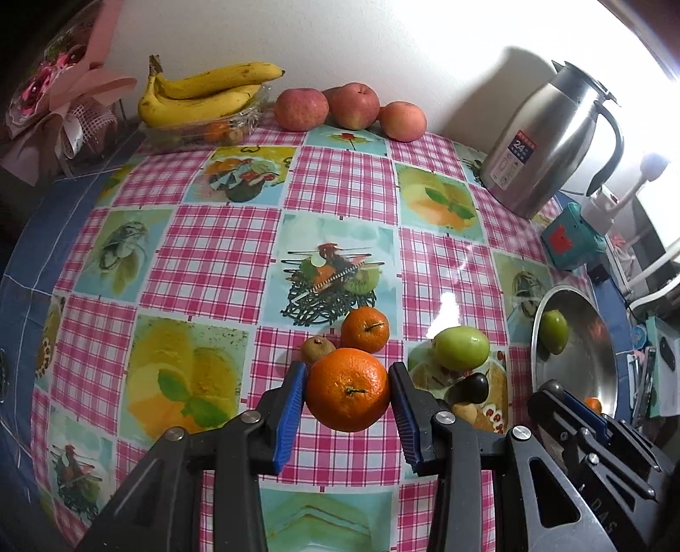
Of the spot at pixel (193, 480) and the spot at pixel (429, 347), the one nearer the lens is the spot at pixel (193, 480).
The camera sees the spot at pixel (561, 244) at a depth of twenty-eight centimetres.
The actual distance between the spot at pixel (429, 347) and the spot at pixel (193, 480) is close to twenty-one centimetres.
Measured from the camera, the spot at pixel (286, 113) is twenty-nine centimetres away.
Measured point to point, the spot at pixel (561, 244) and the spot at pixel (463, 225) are eighteen centimetres apart.
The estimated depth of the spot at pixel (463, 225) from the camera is twenty-nine centimetres.
